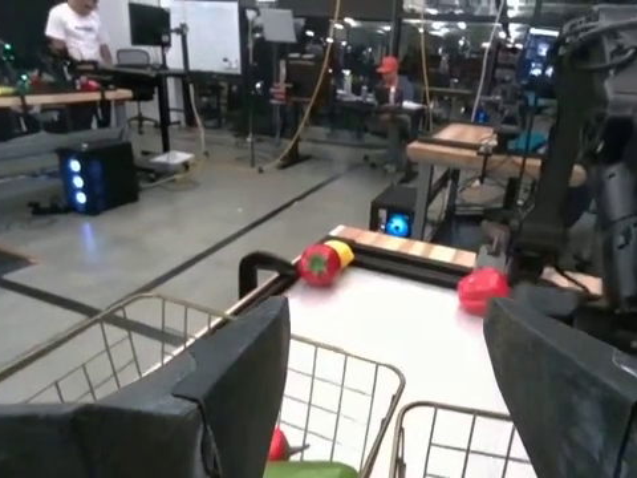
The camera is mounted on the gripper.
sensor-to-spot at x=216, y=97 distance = 5.1 m
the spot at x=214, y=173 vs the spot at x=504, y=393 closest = the spot at x=504, y=393
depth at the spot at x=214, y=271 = 2.7 m
